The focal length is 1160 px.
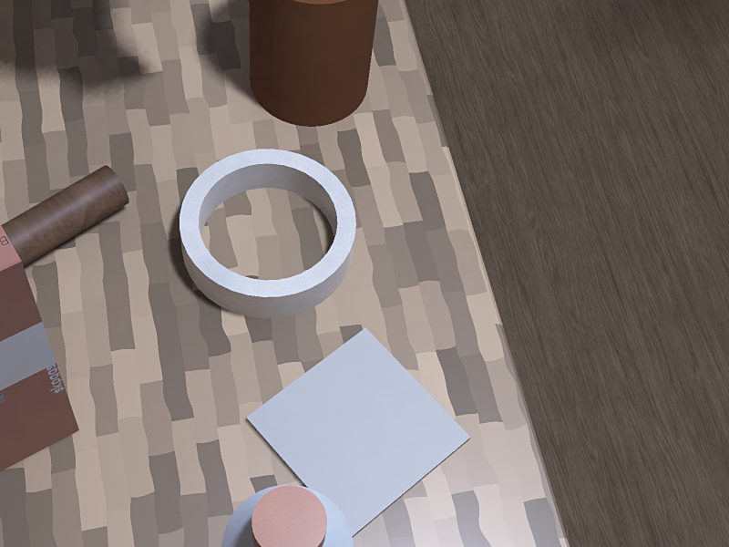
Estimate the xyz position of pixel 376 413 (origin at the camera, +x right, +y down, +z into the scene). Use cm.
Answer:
(0.6, 7.3, 60.6)

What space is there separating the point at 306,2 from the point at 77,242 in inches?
7.25

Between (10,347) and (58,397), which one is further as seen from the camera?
(58,397)

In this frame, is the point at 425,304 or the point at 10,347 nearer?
the point at 10,347

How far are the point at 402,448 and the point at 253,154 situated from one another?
0.19 m

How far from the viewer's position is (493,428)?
610 millimetres

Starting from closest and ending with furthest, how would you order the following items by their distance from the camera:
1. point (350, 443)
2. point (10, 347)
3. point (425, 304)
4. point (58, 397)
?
point (10, 347)
point (58, 397)
point (350, 443)
point (425, 304)

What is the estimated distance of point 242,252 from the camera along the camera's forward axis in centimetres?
65.3

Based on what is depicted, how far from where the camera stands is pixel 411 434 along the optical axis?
60.1 centimetres

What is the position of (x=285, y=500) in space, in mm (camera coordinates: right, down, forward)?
(-32, 91, 465)

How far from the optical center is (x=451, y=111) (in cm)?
192.7

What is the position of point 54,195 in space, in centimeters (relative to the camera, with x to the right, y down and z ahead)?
(-17.0, -4.3, 63.5)

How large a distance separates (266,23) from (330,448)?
23.4cm

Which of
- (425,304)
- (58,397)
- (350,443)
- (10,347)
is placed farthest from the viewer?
(425,304)

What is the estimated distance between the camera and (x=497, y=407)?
616mm

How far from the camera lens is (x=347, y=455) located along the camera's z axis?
0.59 m

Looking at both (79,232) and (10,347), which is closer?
(10,347)

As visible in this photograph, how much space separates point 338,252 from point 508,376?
114 mm

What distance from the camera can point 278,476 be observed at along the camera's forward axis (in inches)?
23.14

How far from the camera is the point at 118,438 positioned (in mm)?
591

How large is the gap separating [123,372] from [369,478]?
5.55 inches

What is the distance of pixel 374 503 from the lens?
581 millimetres

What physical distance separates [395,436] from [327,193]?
0.14 m
